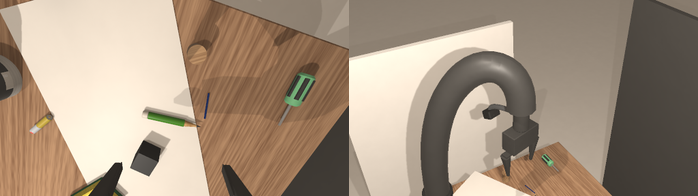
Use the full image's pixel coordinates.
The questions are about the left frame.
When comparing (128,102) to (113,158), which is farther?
(113,158)

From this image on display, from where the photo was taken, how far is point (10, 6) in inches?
8.85

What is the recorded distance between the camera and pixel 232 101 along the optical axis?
26.1 cm

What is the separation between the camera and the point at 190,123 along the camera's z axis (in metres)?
0.27

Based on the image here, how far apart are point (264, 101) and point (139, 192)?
280 mm

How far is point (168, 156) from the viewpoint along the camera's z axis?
0.981ft

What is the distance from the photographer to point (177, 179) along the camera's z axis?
0.32 m

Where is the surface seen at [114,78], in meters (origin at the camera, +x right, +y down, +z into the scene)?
(-0.089, -0.029, 0.253)

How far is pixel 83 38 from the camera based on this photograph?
23.5cm

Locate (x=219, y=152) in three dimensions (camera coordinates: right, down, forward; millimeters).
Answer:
(77, 93, 294)

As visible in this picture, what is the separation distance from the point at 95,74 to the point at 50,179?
9.56 inches

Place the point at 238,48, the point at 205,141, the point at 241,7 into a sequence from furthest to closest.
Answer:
the point at 241,7 > the point at 205,141 > the point at 238,48

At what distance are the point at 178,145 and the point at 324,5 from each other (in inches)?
39.31

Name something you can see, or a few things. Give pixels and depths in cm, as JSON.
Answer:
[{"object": "block", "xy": [146, 158], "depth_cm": 26.1}, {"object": "marker", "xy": [167, 119], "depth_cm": 26.1}, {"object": "battery", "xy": [41, 124], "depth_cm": 27.4}, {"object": "screwdriver", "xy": [298, 91], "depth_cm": 23.0}, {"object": "cylinder", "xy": [196, 54], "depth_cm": 20.6}]

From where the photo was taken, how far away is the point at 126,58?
0.794 feet

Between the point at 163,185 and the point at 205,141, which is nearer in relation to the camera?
the point at 205,141

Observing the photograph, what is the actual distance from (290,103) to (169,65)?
0.18m

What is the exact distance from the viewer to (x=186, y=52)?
9.37 inches
